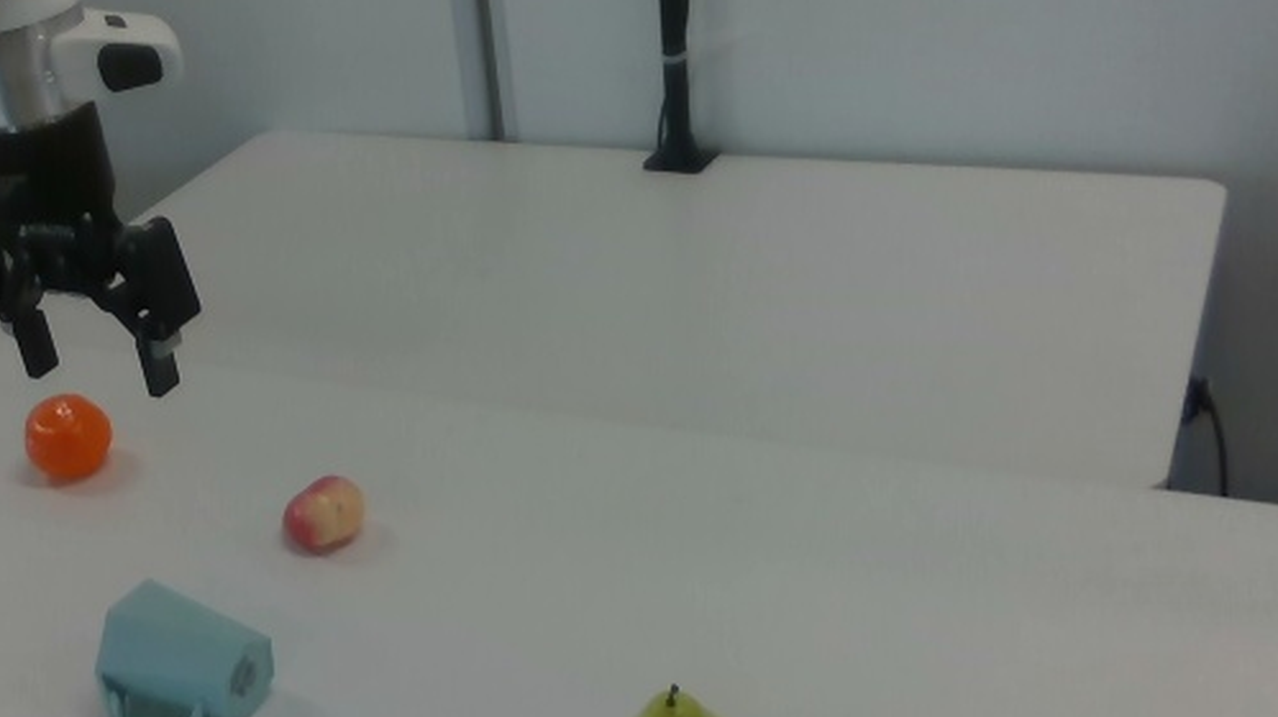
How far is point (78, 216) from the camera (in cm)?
84.2
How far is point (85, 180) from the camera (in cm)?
83.0
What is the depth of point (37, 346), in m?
0.93
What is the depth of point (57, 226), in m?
0.85
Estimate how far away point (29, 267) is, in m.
0.87
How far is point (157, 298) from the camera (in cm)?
84.4
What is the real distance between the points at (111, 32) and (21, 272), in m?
0.15
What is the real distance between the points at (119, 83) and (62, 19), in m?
0.04
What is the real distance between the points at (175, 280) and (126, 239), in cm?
3.6
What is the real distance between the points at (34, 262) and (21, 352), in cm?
7.6
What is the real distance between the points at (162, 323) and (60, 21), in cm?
16.5
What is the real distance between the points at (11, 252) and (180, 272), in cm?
10.4
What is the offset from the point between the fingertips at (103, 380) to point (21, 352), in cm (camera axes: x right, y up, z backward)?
-5.0, 1.7, -0.4
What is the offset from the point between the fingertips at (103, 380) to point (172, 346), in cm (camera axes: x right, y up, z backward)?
4.8, 1.7, 3.7
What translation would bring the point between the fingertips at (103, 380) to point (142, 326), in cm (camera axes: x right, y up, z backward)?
3.5, 2.6, 5.8
